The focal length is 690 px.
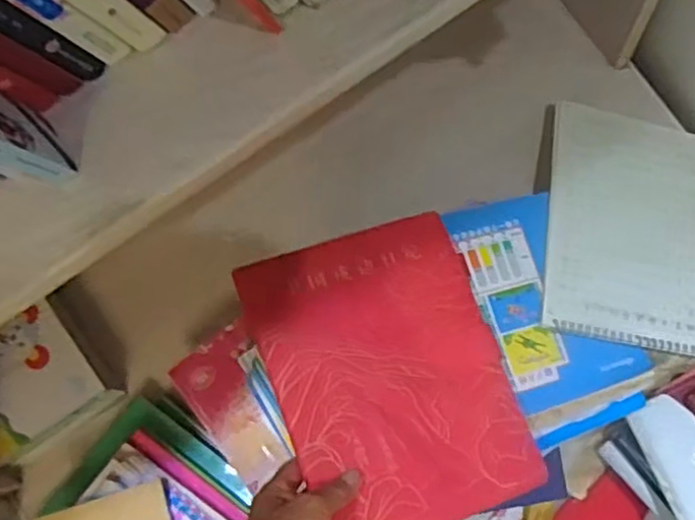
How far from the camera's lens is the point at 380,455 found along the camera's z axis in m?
0.58

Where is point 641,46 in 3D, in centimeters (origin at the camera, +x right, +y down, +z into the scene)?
(32.3, -23.3, 73.6)

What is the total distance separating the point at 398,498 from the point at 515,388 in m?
0.16

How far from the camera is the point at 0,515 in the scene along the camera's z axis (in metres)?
0.76

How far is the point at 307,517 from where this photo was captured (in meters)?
0.51

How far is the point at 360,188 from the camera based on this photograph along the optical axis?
0.82 metres

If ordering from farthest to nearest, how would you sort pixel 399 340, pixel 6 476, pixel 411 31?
pixel 6 476 > pixel 399 340 > pixel 411 31

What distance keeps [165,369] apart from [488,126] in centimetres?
45.3

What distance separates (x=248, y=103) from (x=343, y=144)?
0.34 metres

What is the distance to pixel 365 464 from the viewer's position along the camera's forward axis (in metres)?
0.58

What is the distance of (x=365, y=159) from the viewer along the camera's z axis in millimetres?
807

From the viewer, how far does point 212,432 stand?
745 mm

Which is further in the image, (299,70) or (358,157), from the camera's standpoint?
(358,157)

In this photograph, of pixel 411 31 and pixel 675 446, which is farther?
pixel 675 446

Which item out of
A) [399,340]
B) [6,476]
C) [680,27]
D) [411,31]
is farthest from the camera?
[6,476]

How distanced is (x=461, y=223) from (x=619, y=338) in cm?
19.5

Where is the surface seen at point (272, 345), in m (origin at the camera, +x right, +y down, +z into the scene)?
(-0.062, 0.078, 0.620)

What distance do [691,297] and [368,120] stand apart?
1.302 ft

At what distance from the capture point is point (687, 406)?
0.65m

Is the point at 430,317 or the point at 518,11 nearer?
the point at 430,317

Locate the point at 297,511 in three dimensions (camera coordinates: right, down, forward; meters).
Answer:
(-0.036, 0.189, 0.510)

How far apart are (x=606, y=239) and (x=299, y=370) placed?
333 mm

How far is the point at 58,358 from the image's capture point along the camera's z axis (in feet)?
2.57
